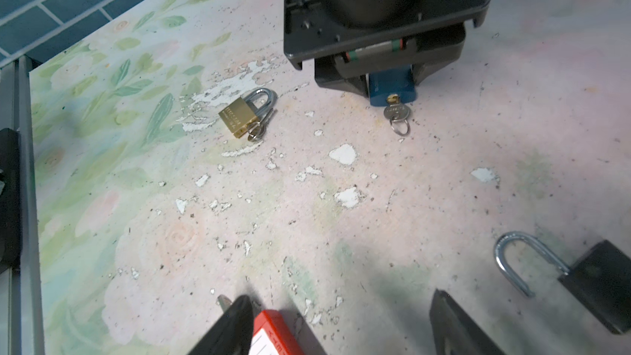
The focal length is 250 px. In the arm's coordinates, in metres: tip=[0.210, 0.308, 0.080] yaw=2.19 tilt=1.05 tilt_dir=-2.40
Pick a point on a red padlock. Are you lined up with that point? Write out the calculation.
Red padlock: at (279, 346)
Going straight down, the gripper lands at: (359, 316)
Error right in the image ~ -0.041 m
Error up in the image ~ -0.013 m
Image right, in the arm's axes = (cos(yaw), sin(yaw)) = (cos(2.19), sin(2.19)) = (-0.580, 0.814)
Image up, in the arm's axes = (-sin(yaw), cos(yaw)) = (-0.814, -0.580)
Move = error right * image right + error up * image up = -0.041 * (-0.580, 0.814) + (-0.013) * (-0.814, -0.580) = (0.034, -0.026) m
Goal = tip + move = (0.210, 0.308) + (0.034, -0.026) = (0.244, 0.282) m
Length of the move = sqrt(0.034**2 + (-0.026)**2) = 0.043 m
Lined up (within 0.02 m)? 0.043 >= 0.02, so no
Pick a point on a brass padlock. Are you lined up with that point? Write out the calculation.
Brass padlock: at (238, 116)
Going straight down, the gripper lands at: (359, 316)
Error right in the image ~ -0.104 m
Error up in the image ~ 0.153 m
Image right, in the arm's axes = (cos(yaw), sin(yaw)) = (cos(2.19), sin(2.19)) = (-0.580, 0.814)
Image up, in the arm's axes = (-sin(yaw), cos(yaw)) = (-0.814, -0.580)
Move = error right * image right + error up * image up = -0.104 * (-0.580, 0.814) + 0.153 * (-0.814, -0.580) = (-0.064, -0.173) m
Goal = tip + move = (0.210, 0.308) + (-0.064, -0.173) = (0.146, 0.135) m
Length of the move = sqrt((-0.064)**2 + (-0.173)**2) = 0.184 m
Lined up (within 0.02 m)? 0.184 >= 0.02, so no
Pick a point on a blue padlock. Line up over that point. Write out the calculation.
Blue padlock: at (392, 88)
Going straight down, the gripper lands at: (359, 316)
Error right in the image ~ 0.038 m
Error up in the image ~ 0.151 m
Image right, in the arm's axes = (cos(yaw), sin(yaw)) = (cos(2.19), sin(2.19)) = (-0.580, 0.814)
Image up, in the arm's axes = (-sin(yaw), cos(yaw)) = (-0.814, -0.580)
Move = error right * image right + error up * image up = 0.038 * (-0.580, 0.814) + 0.151 * (-0.814, -0.580) = (-0.145, -0.057) m
Goal = tip + move = (0.210, 0.308) + (-0.145, -0.057) = (0.065, 0.251) m
Length of the move = sqrt((-0.145)**2 + (-0.057)**2) = 0.156 m
Lined up already (within 0.02 m)? 0.156 >= 0.02, so no
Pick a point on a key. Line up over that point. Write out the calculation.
Key: at (396, 113)
Going straight down, the gripper lands at: (359, 316)
Error right in the image ~ 0.038 m
Error up in the image ~ 0.135 m
Image right, in the arm's axes = (cos(yaw), sin(yaw)) = (cos(2.19), sin(2.19)) = (-0.580, 0.814)
Image up, in the arm's axes = (-sin(yaw), cos(yaw)) = (-0.814, -0.580)
Move = error right * image right + error up * image up = 0.038 * (-0.580, 0.814) + 0.135 * (-0.814, -0.580) = (-0.132, -0.047) m
Goal = tip + move = (0.210, 0.308) + (-0.132, -0.047) = (0.078, 0.261) m
Length of the move = sqrt((-0.132)**2 + (-0.047)**2) = 0.140 m
Lined up already (within 0.02 m)? 0.140 >= 0.02, so no
